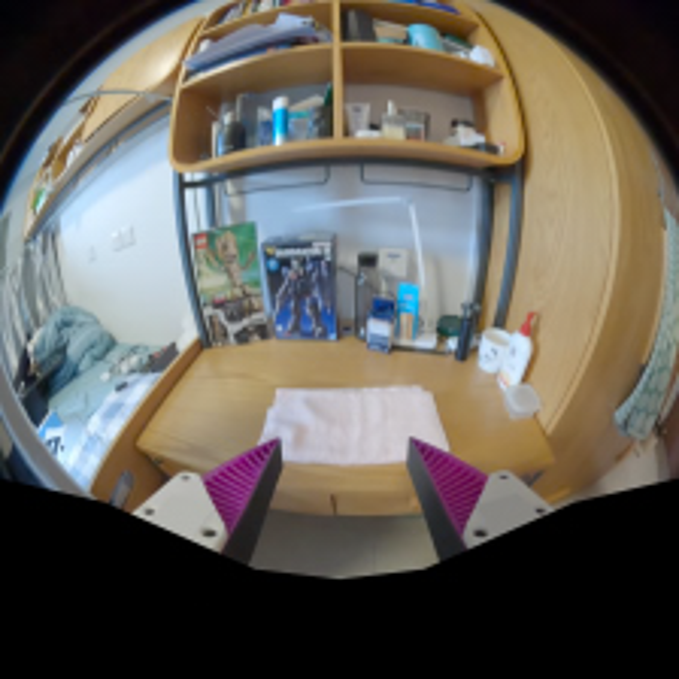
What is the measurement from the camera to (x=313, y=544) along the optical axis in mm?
843

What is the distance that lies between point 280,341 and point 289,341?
29mm

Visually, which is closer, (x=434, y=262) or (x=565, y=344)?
(x=565, y=344)

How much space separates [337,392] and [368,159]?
584mm

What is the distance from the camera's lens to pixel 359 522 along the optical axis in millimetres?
934

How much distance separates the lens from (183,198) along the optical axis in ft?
1.82

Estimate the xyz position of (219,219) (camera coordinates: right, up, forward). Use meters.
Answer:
(-0.421, 0.416, 0.793)

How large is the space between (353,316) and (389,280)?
0.590ft

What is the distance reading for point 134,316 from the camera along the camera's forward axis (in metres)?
1.03

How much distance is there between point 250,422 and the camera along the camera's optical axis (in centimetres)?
52.1

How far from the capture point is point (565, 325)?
0.39 m

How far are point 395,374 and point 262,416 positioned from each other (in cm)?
33.6

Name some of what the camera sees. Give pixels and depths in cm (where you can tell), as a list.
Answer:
- white towel (356, 422): 50.9 cm
- wooden desk (213, 401): 57.6 cm
- bed (77, 359)

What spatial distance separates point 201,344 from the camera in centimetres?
77.7

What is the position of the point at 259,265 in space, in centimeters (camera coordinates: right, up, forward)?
(-23.2, 21.0, 71.7)

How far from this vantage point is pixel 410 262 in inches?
32.11

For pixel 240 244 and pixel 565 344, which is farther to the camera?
pixel 240 244

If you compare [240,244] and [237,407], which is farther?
[240,244]
